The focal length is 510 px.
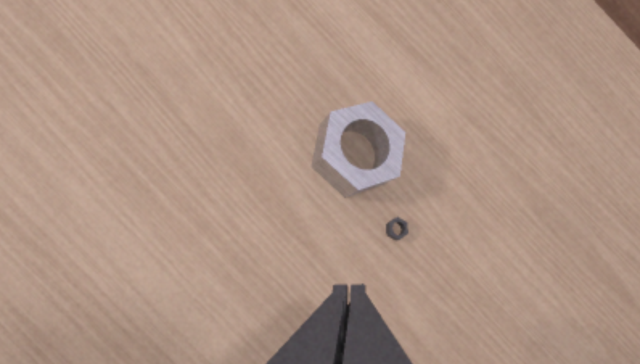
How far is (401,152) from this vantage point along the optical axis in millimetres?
243

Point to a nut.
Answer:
[402,229]

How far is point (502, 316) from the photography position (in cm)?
26.2

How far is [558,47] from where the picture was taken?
31.0 cm

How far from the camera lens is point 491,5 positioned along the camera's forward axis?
30.2cm

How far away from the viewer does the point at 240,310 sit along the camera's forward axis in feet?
0.76

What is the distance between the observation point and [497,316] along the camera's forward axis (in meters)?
0.26

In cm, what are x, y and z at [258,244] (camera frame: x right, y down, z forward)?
(-2.6, 2.6, 23.9)

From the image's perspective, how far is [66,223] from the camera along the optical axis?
0.728ft

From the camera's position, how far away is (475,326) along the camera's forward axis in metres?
0.26
